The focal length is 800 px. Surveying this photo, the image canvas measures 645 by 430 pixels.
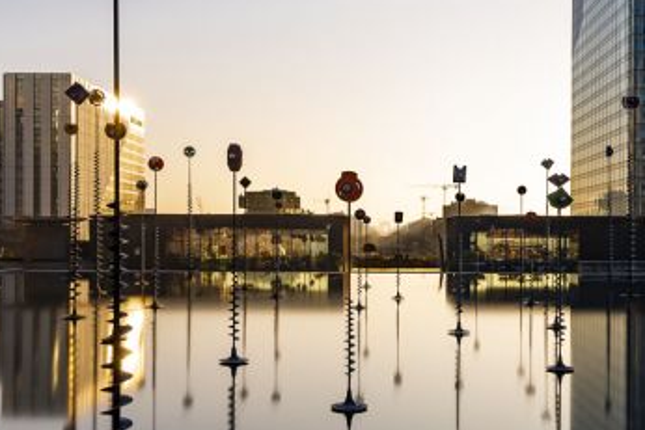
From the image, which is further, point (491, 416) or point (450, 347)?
point (450, 347)

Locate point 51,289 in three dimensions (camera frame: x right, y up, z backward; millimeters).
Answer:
(-17512, -4870, -53614)

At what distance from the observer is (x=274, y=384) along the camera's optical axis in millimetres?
20857

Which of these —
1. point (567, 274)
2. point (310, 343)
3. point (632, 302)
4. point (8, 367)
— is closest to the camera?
point (8, 367)

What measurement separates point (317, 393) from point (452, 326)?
15191mm

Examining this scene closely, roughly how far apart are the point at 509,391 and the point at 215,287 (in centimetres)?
3987

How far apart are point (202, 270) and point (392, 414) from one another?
207 ft

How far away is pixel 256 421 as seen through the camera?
55.3 feet

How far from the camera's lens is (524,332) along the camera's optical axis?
31351 millimetres

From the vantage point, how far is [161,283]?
198 ft

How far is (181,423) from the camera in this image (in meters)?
16.8

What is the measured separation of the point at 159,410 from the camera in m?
18.0

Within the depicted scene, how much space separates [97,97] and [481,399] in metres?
20.6

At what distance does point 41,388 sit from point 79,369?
256cm

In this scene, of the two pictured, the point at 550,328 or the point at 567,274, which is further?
the point at 567,274

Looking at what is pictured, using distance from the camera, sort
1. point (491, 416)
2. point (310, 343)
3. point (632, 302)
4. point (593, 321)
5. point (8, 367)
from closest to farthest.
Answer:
point (491, 416) → point (8, 367) → point (310, 343) → point (593, 321) → point (632, 302)

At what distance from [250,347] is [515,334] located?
10.6 metres

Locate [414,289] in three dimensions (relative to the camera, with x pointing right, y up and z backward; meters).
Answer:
(6.86, -5.55, -58.59)

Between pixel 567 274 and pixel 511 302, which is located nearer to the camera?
pixel 511 302

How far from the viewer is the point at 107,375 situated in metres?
22.5

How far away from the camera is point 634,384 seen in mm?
20098

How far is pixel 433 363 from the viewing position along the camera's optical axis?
79.5 feet

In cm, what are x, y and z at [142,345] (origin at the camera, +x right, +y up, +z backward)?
(-615, -451, -2814)
